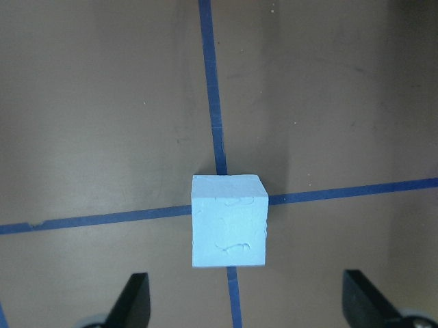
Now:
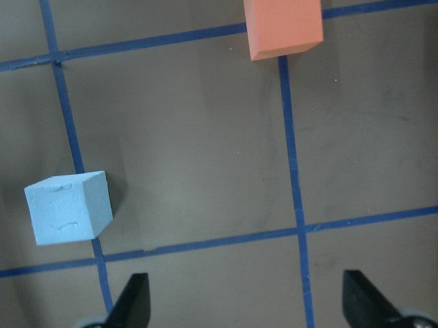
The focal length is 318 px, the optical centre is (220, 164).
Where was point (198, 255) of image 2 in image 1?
[98, 232]
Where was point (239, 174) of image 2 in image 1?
[146, 132]
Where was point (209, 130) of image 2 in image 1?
[105, 72]
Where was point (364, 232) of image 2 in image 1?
[303, 211]
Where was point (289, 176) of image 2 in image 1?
[211, 137]
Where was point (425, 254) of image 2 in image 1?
[376, 240]
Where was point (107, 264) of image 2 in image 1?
out of view
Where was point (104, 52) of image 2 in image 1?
out of view
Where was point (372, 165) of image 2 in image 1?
[316, 127]
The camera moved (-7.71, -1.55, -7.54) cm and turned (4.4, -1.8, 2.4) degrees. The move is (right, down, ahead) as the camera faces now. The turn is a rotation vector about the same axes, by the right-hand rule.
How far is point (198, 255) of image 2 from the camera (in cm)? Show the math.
In image 1: (98, 232)
Lens distortion: small
Corrected for the turn = (98, 232) rotated by (-4.4, 1.8, -2.4) degrees = (110, 262)
Parallax in x = 110 - 198 = -88 px
Pixels from centre = 110 - 220 = -110 px
Depth = (focal length * move right - pixels from centre * move ahead) / parallax = (318 * (-7.71) - (-110) * (-7.54)) / (-88) = (-2451.78 - 829.4) / (-88) = -3281.18 / (-88) = 37.3 cm
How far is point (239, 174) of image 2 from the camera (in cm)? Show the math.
In image 1: (146, 132)
Lens distortion: small
Corrected for the turn = (146, 132) rotated by (-4.4, 1.8, -2.4) degrees = (156, 160)
Parallax in x = 156 - 239 = -83 px
Pixels from centre = 156 - 220 = -64 px
Depth = (focal length * move right - pixels from centre * move ahead) / parallax = (318 * (-7.71) - (-64) * (-7.54)) / (-83) = (-2451.78 - 482.56) / (-83) = -2934.34 / (-83) = 35.4 cm
